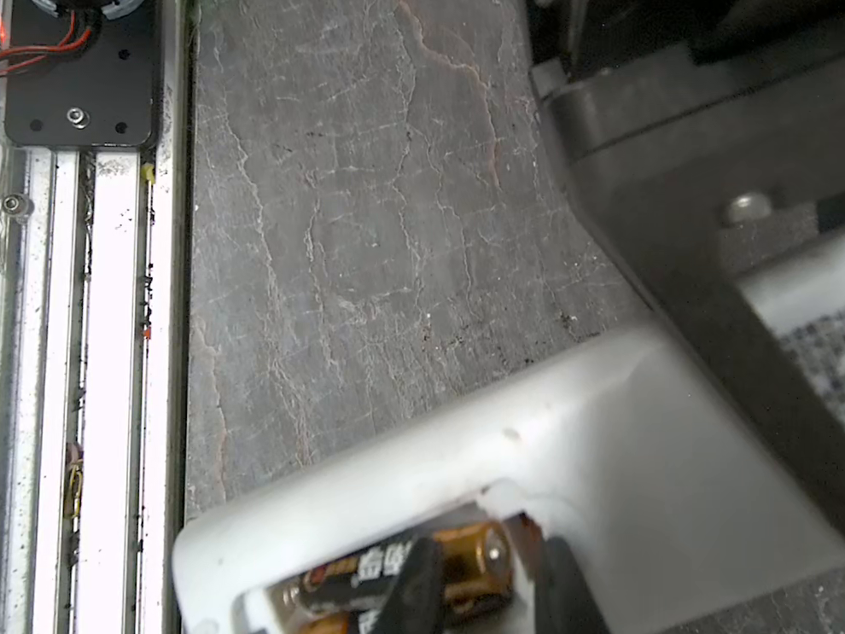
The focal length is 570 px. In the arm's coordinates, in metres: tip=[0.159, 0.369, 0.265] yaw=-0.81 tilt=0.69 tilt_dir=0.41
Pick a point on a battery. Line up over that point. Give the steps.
Battery: at (349, 584)
Going straight down, the gripper lands at: (478, 552)
Error right in the picture ≈ -0.021 m
Error up in the picture ≈ -0.008 m
Picture right, in the arm's axes = (cos(yaw), sin(yaw)) = (cos(-0.81), sin(-0.81)) = (0.689, -0.724)
Picture up, in the arm's axes = (-sin(yaw), cos(yaw)) = (0.724, 0.689)
Move = error right × picture right + error up × picture up = -0.021 × (0.689, -0.724) + (-0.008) × (0.724, 0.689) = (-0.020, 0.010) m
New position = tip + move = (0.159, 0.369) + (-0.020, 0.010) = (0.139, 0.379) m
Length of the move = √((-0.020)² + 0.010²) = 0.022 m
Lined up before the move (within 0.02 m)? 0.022 ≥ 0.02, so no
